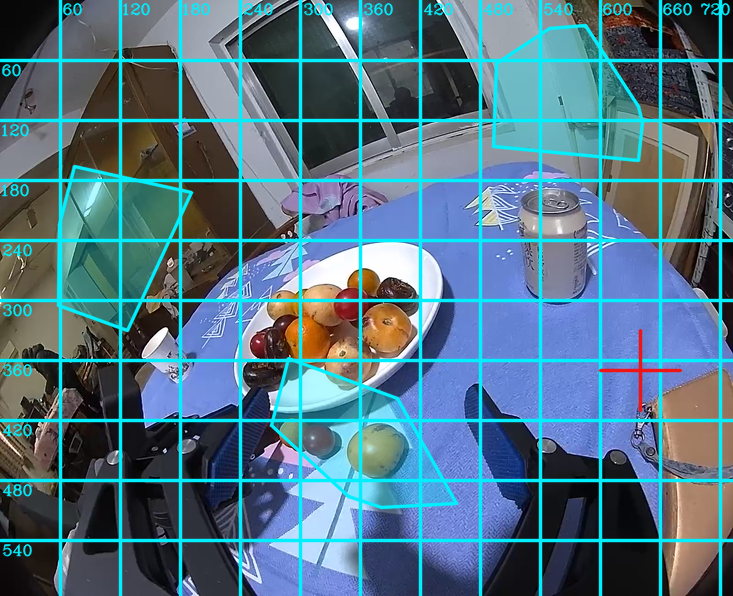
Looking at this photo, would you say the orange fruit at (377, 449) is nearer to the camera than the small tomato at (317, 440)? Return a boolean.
true
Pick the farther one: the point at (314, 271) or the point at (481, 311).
the point at (314, 271)
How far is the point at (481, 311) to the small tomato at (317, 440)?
0.187 m
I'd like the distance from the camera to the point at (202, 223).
1.103 m
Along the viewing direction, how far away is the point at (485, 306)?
0.259 m
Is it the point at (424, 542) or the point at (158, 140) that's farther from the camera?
the point at (158, 140)
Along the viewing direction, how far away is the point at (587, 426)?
0.133 m
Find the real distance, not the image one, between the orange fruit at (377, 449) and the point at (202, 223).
1.316 m
